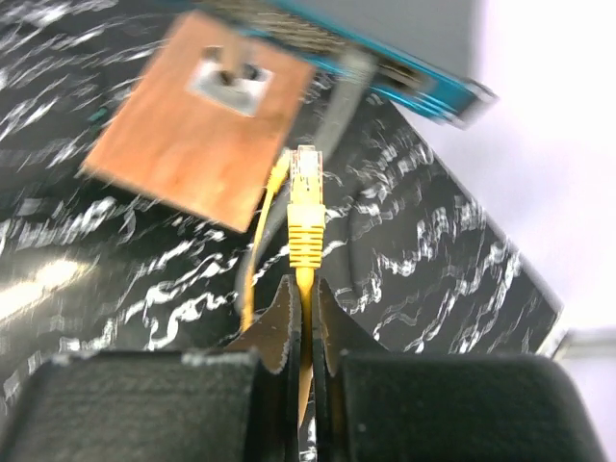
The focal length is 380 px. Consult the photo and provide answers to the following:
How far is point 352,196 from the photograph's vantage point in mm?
604

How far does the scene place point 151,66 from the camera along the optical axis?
0.550 m

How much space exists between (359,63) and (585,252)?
0.526m

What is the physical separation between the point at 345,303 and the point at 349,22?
37.4 centimetres

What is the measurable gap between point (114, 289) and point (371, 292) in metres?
0.345

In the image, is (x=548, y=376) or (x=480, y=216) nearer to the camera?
(x=548, y=376)

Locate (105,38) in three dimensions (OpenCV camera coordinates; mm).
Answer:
(-307, -293, 554)

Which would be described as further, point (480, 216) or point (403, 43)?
point (480, 216)

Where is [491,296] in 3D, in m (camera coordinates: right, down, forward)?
(0.302, 0.104, 0.630)

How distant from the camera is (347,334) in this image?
8.9 cm

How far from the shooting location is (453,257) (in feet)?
2.071

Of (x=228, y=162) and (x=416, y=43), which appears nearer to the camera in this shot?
(x=416, y=43)

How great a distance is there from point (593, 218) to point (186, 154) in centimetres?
59.3

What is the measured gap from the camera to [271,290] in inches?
20.24

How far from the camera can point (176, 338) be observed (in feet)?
1.499

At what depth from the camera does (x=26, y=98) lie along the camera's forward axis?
49.0 cm

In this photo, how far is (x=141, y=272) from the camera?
1.535 feet

